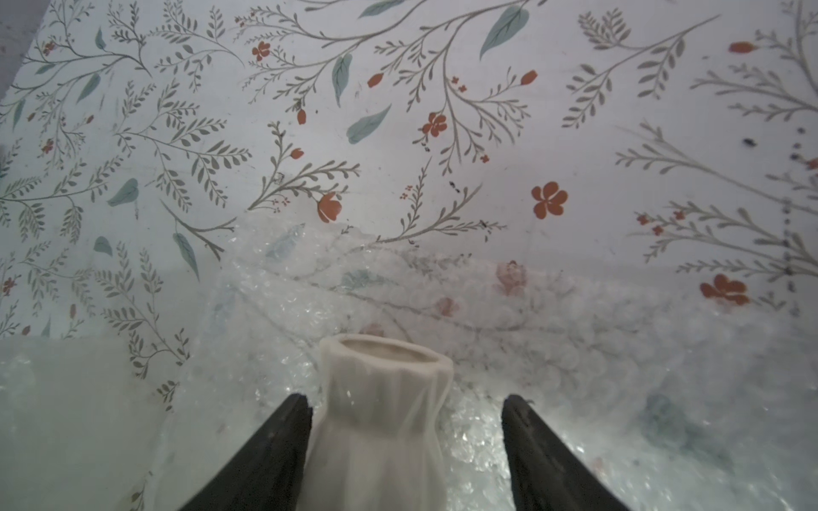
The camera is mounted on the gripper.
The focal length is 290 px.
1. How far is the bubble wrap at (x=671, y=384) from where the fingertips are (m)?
about 0.108 m
